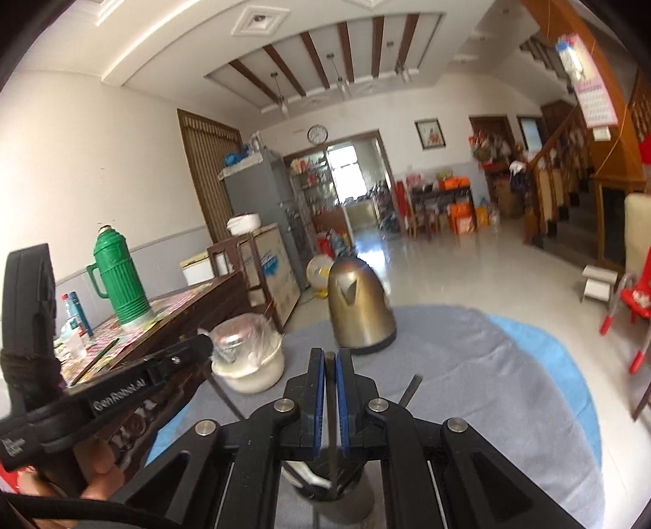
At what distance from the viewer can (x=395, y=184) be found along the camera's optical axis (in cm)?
428.1

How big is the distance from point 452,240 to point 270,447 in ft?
12.744

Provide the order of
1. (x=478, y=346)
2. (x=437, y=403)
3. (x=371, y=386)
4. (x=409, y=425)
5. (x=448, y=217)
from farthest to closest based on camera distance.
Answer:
(x=448, y=217) → (x=478, y=346) → (x=437, y=403) → (x=371, y=386) → (x=409, y=425)

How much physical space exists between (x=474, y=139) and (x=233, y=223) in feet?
14.507

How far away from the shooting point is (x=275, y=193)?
9.239ft

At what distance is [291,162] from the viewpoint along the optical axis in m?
4.368

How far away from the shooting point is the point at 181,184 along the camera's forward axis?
213.2 centimetres

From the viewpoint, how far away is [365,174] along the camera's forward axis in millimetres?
4475

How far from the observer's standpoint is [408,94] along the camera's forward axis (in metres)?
3.731

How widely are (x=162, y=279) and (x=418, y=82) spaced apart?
15.551 feet

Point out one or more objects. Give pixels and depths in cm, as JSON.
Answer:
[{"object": "white spoon", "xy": [306, 472], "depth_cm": 19.4}, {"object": "grey cup", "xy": [344, 501], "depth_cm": 17.9}]

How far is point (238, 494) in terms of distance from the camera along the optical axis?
4.1cm

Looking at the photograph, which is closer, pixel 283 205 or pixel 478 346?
pixel 478 346

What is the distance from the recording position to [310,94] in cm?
341.5

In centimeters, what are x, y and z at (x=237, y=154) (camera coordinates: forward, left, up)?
(275.5, 104.9, 134.1)

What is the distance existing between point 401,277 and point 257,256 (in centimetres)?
157.9

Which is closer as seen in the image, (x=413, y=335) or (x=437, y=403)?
(x=437, y=403)

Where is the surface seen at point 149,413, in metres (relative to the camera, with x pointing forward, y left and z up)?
(0.435, 0.436, -0.352)
